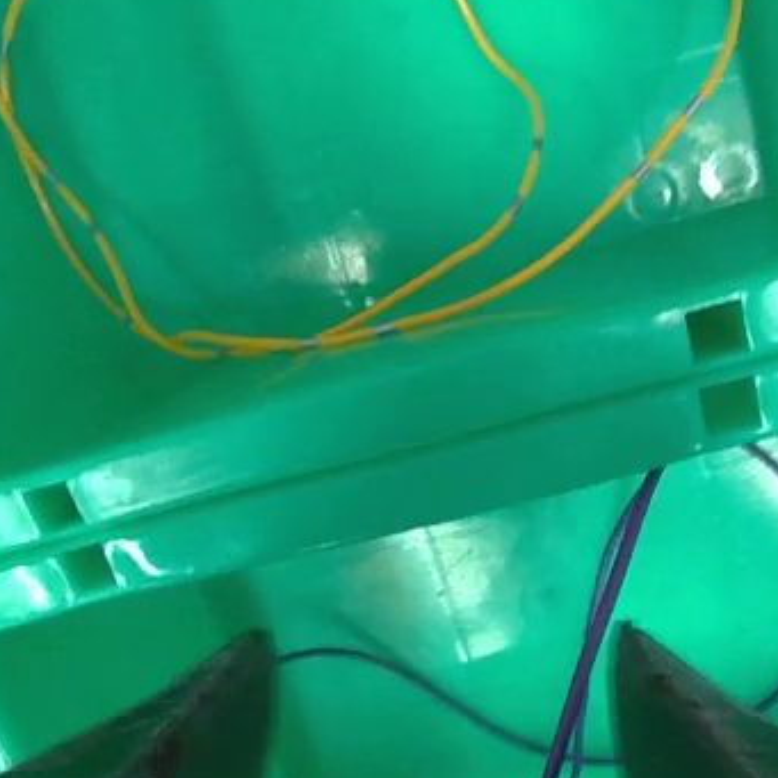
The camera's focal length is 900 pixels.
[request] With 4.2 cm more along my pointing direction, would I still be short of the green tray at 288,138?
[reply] Yes.
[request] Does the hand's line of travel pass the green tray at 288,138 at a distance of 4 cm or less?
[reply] No.
